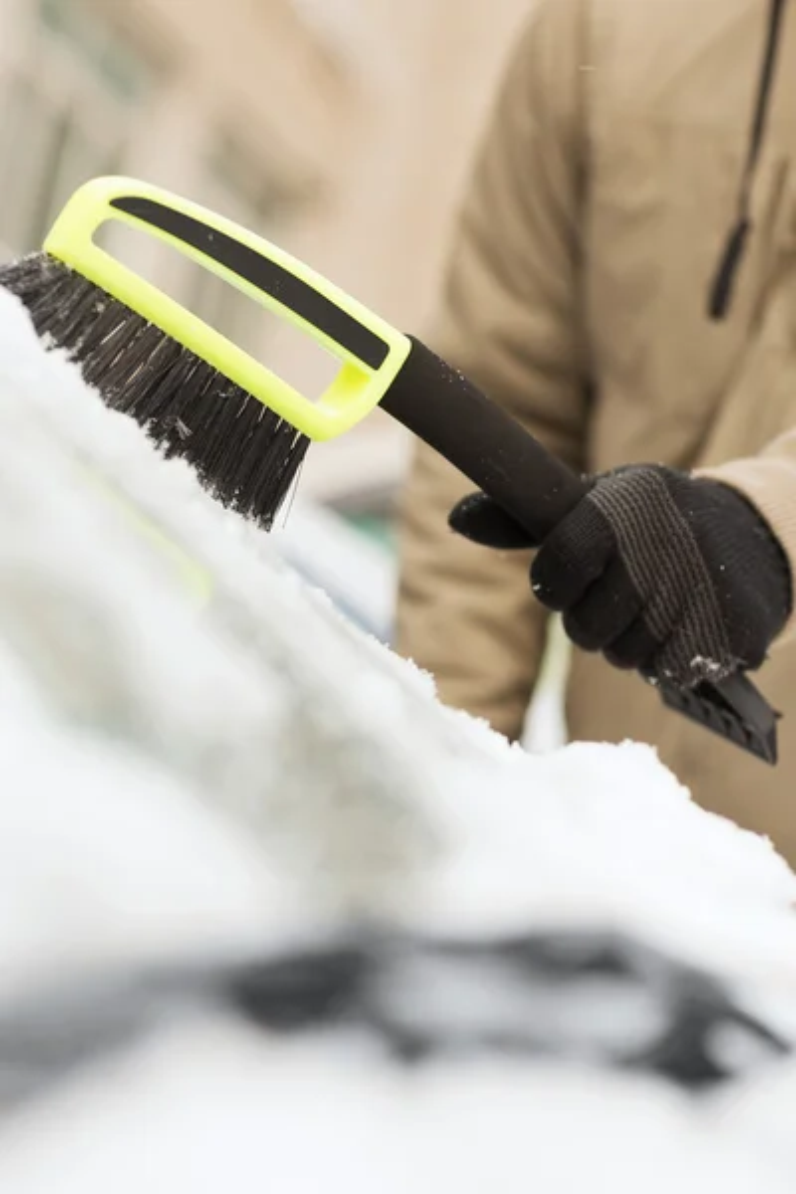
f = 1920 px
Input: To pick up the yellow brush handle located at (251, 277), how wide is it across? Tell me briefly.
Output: The width of the yellow brush handle located at (251, 277) is 6.7 cm.
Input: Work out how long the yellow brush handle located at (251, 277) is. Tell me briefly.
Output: The maximum extent of the yellow brush handle located at (251, 277) is roughly 18.5 cm.
